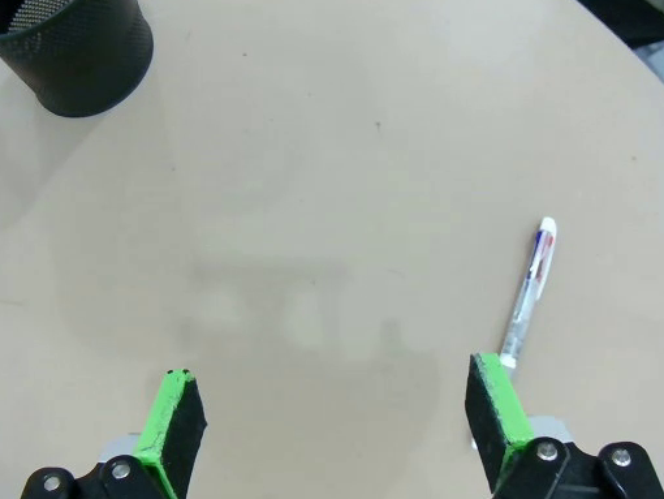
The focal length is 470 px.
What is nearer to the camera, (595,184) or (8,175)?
(8,175)

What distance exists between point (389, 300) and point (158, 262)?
12.4 centimetres

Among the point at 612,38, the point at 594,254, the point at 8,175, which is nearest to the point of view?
the point at 8,175

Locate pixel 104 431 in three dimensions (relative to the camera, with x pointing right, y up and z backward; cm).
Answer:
(-12.1, -9.7, -21.8)

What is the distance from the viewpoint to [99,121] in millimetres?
237

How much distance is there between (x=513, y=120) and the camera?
274 millimetres

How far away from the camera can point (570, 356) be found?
262 mm

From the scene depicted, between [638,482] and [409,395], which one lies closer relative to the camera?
[638,482]

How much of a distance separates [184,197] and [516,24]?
0.25 m

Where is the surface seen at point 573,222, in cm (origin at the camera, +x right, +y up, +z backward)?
(15.3, 1.8, -27.3)

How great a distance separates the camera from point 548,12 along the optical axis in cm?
29.2

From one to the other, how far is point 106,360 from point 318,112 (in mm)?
177

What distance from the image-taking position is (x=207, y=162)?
0.24 metres

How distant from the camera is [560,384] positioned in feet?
0.85

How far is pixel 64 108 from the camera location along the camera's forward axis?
0.732 feet

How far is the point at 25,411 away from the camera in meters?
0.21

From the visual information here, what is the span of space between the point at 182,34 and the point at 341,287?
174mm

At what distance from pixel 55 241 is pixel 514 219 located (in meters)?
0.26

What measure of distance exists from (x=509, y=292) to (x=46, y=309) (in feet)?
0.85

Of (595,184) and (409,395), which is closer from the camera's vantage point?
(409,395)

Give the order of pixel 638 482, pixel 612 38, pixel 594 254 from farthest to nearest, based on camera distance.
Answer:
1. pixel 612 38
2. pixel 594 254
3. pixel 638 482

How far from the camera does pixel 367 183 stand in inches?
10.05

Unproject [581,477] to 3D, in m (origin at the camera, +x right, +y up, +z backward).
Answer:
(0.052, -0.047, -0.081)
